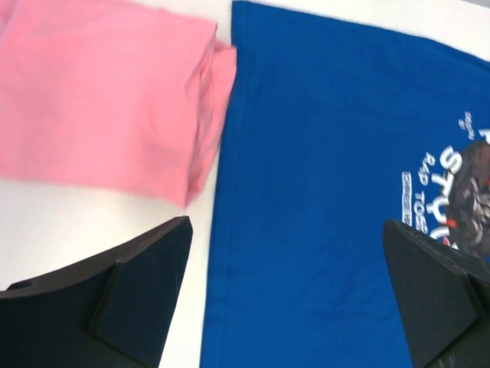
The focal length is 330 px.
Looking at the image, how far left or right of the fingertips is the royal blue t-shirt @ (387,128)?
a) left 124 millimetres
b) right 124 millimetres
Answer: b)
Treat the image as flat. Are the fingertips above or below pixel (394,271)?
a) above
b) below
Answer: a)
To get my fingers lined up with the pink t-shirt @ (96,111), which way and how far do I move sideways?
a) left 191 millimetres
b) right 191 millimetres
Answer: a)
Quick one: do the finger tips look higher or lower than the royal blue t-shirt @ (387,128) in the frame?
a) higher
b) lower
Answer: b)
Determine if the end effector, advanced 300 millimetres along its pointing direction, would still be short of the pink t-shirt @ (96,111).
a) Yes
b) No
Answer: b)
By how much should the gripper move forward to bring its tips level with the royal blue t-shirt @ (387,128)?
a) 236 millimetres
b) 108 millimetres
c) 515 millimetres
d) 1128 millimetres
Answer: a)
